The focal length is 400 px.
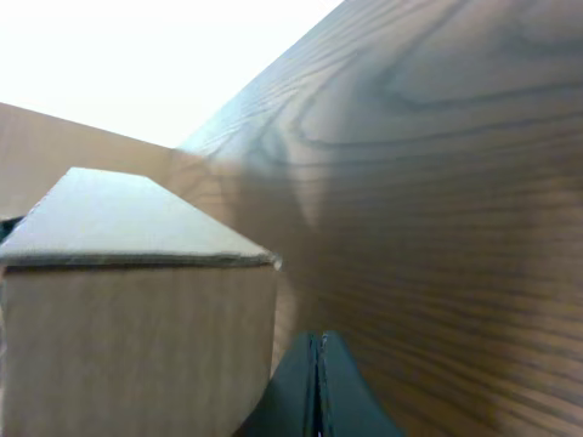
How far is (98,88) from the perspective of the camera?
648 millimetres

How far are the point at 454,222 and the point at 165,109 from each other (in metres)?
0.612

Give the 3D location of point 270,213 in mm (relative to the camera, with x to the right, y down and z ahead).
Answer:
(-19, -5, 364)

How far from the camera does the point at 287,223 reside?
330 millimetres

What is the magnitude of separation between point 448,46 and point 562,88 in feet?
0.243

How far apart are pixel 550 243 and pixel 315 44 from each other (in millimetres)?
276

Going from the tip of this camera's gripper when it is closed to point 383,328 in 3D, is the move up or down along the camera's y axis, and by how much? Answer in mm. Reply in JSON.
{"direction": "down", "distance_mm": 25}

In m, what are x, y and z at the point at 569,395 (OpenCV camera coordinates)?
(0.093, 0.060, 0.126)

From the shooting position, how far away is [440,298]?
0.589 feet

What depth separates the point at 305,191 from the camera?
31.3 cm

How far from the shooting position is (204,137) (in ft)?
2.132

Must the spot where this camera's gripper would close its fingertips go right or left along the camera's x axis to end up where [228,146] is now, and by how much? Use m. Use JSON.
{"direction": "left", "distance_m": 0.086}

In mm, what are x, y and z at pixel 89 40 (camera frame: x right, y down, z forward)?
(-269, -238, 538)

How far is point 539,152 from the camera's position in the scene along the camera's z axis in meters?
0.150

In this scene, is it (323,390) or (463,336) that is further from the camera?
(463,336)

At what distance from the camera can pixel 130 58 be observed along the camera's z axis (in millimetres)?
562

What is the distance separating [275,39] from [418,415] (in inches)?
15.53

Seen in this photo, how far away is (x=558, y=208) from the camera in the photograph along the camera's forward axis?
0.459ft

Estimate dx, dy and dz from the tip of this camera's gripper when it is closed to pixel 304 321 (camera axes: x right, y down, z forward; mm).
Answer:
(4, 38, 185)

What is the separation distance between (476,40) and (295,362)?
18.4 centimetres

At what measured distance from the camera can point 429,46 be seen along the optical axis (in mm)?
217

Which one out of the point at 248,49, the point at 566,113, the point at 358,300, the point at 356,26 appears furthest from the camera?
the point at 248,49

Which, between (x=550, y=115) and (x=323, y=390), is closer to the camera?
(x=323, y=390)

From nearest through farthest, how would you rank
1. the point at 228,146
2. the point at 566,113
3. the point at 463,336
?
the point at 566,113 < the point at 463,336 < the point at 228,146

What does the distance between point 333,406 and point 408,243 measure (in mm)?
153

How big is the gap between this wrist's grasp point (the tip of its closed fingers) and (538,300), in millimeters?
97

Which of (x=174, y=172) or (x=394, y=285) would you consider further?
(x=174, y=172)
